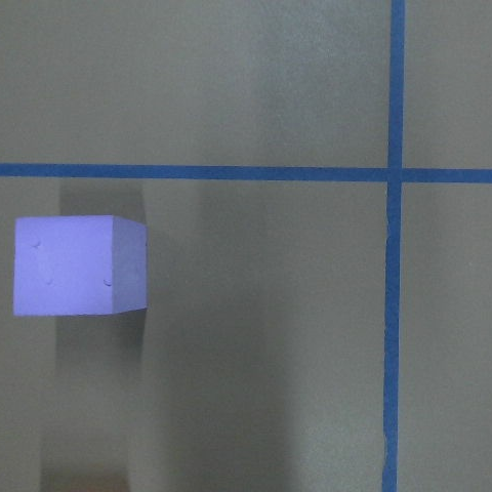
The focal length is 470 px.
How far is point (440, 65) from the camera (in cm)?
31.4
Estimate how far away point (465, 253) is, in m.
0.313
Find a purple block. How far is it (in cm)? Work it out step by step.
Pixel: (80, 263)
Edge pixels: (14, 265), (146, 265)
Apparent span = 146 - 14 = 132 px
Actual span ≈ 7.5 cm
Distance = focal length × actual span / apparent span = 470 × 7.5 / 132 = 26.7 cm
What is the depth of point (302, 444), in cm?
31.0
